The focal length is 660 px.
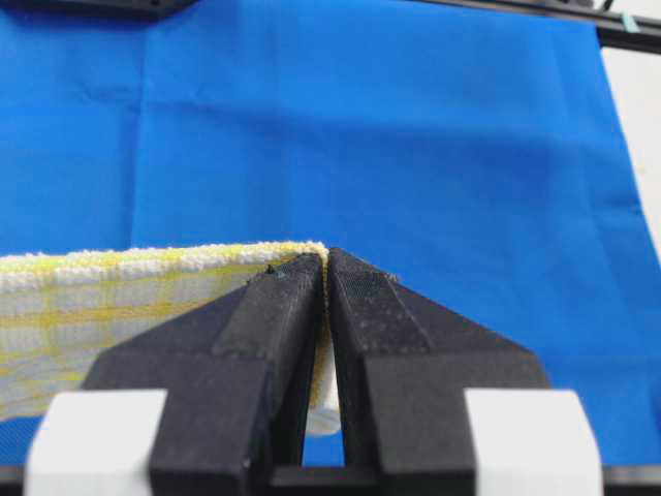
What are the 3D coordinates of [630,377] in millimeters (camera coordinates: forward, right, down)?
(341, 162, 70)

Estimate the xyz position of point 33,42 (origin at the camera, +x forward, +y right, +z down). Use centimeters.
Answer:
(36.4, -15.9, -11.2)

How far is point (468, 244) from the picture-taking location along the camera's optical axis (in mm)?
359

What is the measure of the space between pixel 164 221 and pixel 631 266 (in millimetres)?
261

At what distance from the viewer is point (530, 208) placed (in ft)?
1.245

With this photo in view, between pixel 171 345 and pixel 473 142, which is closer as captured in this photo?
pixel 171 345

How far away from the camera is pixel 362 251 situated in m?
0.342

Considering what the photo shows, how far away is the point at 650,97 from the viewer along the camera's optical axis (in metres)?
0.453

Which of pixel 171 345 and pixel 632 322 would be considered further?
pixel 632 322

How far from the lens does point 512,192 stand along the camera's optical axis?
382 mm

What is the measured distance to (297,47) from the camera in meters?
0.401

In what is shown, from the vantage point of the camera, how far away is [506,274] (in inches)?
13.99

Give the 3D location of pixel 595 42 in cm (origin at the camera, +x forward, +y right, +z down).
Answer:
(45.8, 19.4, -14.1)

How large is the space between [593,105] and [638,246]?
0.338 feet

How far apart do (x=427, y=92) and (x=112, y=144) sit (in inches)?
7.49

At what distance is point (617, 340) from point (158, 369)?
0.327 meters

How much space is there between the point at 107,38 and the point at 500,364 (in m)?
0.356

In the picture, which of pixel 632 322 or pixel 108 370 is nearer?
pixel 108 370

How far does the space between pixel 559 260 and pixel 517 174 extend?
0.058 meters

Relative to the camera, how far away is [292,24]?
409 millimetres

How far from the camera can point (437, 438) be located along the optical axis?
68 millimetres
